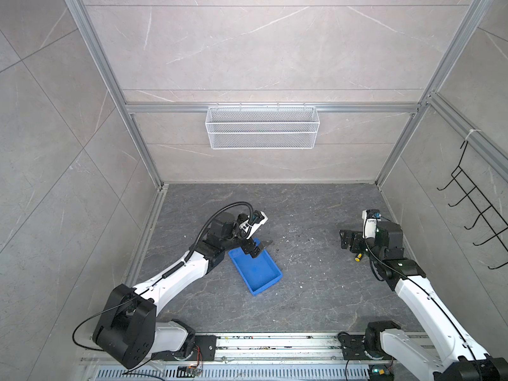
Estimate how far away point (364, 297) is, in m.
0.860
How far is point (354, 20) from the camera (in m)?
0.733
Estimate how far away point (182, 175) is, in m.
1.239
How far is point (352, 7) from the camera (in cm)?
71.4
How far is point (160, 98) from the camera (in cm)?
92.4
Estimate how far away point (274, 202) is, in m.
1.156
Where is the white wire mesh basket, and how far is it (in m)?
(224, 131), 0.959 m
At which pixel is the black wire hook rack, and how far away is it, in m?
(502, 231), 0.638 m
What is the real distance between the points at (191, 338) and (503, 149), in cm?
103.4
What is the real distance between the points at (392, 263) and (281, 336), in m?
0.447
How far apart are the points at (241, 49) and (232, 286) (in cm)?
84.9
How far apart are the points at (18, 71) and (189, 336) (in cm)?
79.1
